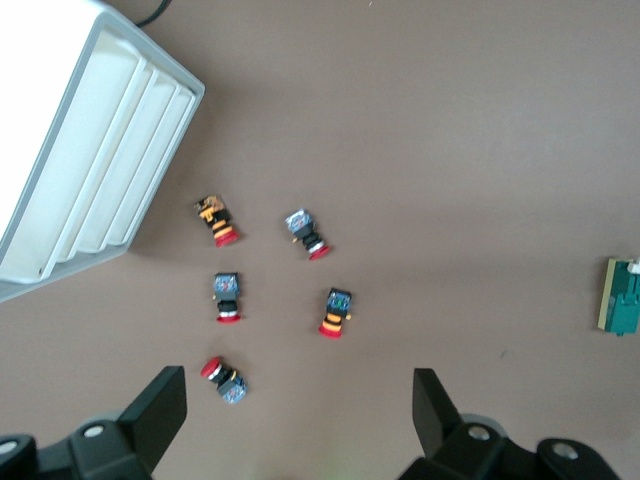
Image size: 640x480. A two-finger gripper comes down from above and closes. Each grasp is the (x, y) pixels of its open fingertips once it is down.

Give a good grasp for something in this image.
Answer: [[212, 296], [245, 296]]

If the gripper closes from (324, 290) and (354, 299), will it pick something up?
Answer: Yes

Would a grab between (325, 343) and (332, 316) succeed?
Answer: No

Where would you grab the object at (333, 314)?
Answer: [[319, 307], [352, 315]]

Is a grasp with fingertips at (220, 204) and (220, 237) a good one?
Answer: No

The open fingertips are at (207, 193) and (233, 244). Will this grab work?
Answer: Yes

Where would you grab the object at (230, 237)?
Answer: [[205, 227], [233, 211]]

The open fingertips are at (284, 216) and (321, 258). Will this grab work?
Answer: Yes

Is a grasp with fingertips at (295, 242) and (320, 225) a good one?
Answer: Yes

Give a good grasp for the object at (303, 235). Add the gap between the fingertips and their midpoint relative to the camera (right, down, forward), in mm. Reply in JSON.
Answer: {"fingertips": [[294, 243], [321, 225]], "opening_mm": 51, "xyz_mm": [-24, -15, 614]}

